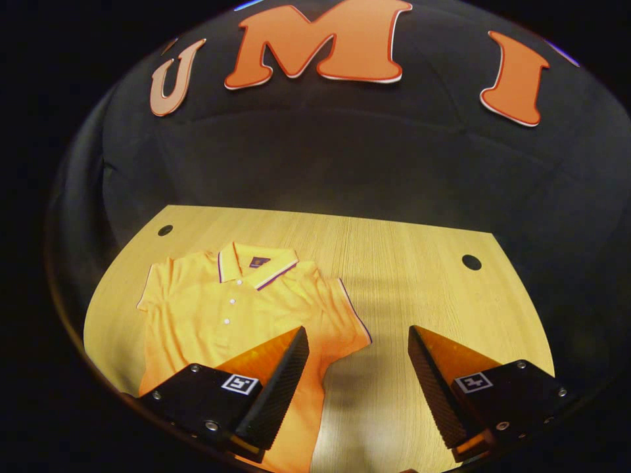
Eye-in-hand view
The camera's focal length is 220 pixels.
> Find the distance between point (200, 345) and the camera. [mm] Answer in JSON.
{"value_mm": 265}
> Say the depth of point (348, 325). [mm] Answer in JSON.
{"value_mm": 310}
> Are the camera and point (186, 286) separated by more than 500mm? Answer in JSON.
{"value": false}
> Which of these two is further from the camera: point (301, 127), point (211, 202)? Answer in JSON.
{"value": "point (211, 202)"}
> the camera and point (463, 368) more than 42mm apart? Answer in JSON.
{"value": true}
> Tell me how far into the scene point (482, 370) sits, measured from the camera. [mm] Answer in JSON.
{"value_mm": 56}
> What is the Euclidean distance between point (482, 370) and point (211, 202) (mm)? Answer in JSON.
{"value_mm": 743}
